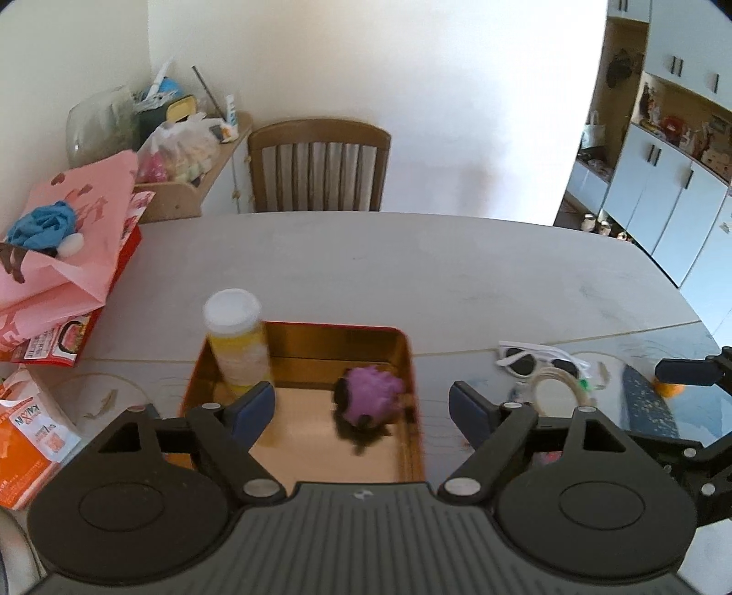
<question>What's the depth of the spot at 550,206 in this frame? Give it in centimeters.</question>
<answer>Roughly 133.1 centimeters</answer>
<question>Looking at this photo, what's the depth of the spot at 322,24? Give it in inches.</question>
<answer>Roughly 30.6 inches</answer>
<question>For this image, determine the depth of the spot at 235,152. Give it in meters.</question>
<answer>Roughly 0.787 meters</answer>
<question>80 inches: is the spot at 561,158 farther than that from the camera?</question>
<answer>No</answer>
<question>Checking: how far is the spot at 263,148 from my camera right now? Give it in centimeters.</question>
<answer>Roughly 97.2 centimeters</answer>
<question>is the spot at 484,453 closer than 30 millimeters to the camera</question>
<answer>No</answer>
